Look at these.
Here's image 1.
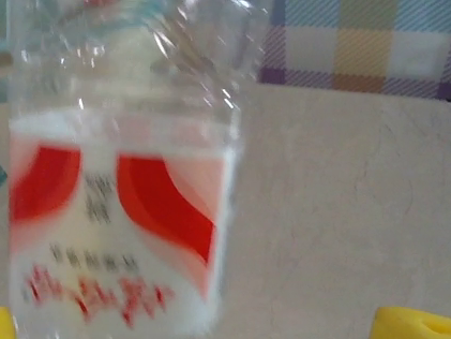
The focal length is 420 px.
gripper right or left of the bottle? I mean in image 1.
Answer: right
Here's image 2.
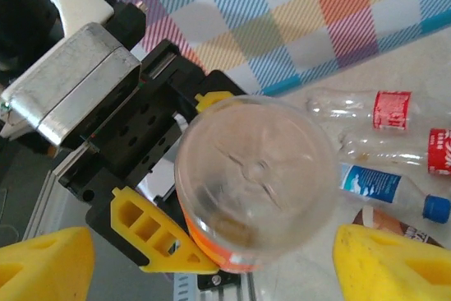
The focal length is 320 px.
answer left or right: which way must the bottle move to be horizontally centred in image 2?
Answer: left
